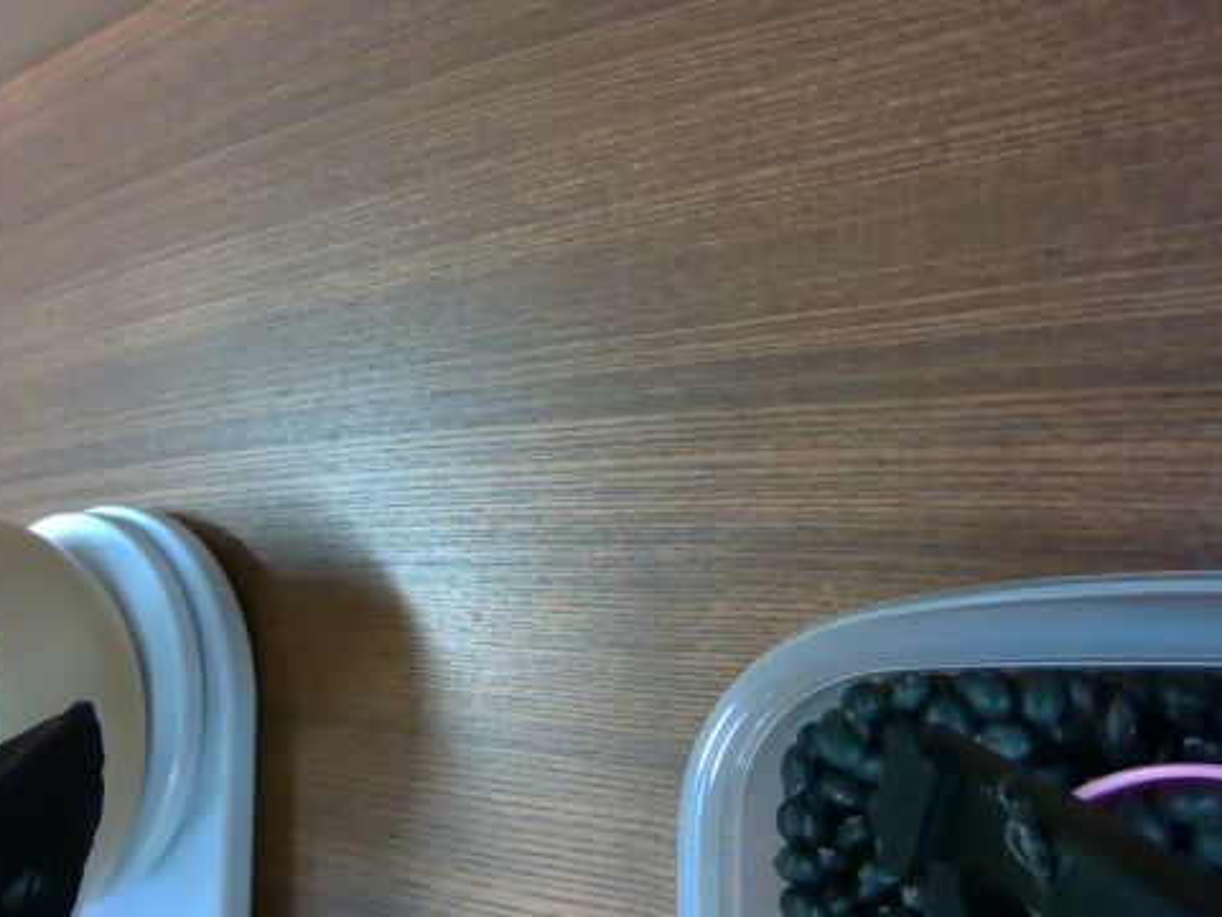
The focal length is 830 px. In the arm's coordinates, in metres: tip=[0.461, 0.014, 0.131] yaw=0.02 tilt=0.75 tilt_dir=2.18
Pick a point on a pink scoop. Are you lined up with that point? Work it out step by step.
Pink scoop: at (1126, 780)
Spot straight below the gripper: (753, 672)
Error right in the picture: about 0.073 m
Error up in the picture: about -0.013 m
Picture right, in the arm's axes = (cos(yaw), sin(yaw)) = (cos(0.02), sin(0.02)) = (1.000, 0.020)
Picture up, in the arm's axes = (-sin(yaw), cos(yaw)) = (-0.020, 1.000)
Move = error right * picture right + error up * picture up = 0.073 * (1.000, 0.020) + (-0.013) * (-0.020, 1.000) = (0.073, -0.012) m
New position = tip + move = (0.461, 0.014) + (0.073, -0.012) = (0.534, 0.002) m
Distance to move = sqrt(0.073^2 + (-0.012)^2) = 0.074 m
Lined up (within 0.02 m)? 0.074 >= 0.02, so no
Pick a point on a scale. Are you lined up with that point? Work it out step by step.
Scale: at (151, 564)
Spot straight below the gripper: (753, 672)
Error right in the picture: about -0.200 m
Error up in the picture: about 0.030 m
Picture right, in the arm's axes = (cos(yaw), sin(yaw)) = (cos(0.02), sin(0.02)) = (1.000, 0.020)
Picture up, in the arm's axes = (-sin(yaw), cos(yaw)) = (-0.020, 1.000)
Move = error right * picture right + error up * picture up = -0.200 * (1.000, 0.020) + 0.030 * (-0.020, 1.000) = (-0.201, 0.026) m
New position = tip + move = (0.461, 0.014) + (-0.201, 0.026) = (0.260, 0.040) m
Distance to move = sqrt((-0.201)^2 + 0.026^2) = 0.203 m
Lined up (within 0.02 m)? 0.203 >= 0.02, so no
